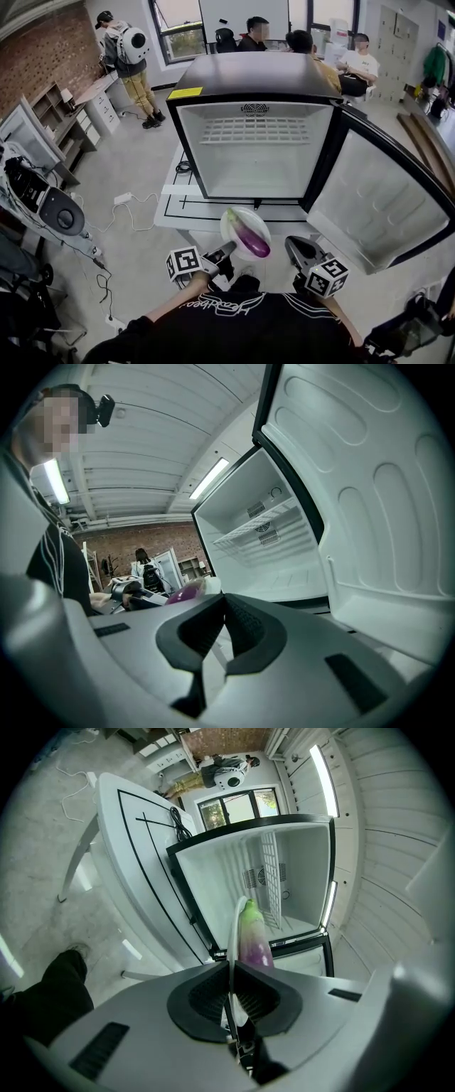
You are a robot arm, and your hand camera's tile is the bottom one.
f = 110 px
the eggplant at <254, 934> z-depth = 12.7 cm
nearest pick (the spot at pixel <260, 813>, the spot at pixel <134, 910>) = the spot at pixel <134, 910>
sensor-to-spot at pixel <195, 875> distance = 31.5 cm
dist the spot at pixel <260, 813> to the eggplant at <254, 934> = 360.2 cm
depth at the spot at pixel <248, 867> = 45.4 cm
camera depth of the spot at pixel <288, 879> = 46.8 cm
